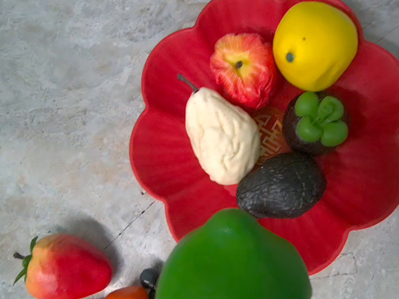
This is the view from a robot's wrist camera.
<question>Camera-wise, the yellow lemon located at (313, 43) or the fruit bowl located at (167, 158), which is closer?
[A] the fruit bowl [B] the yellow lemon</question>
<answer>B</answer>
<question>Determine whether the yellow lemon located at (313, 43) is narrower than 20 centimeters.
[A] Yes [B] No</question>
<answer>A</answer>
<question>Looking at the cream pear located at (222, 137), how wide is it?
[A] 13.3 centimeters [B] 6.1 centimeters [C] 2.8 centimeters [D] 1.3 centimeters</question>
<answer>B</answer>
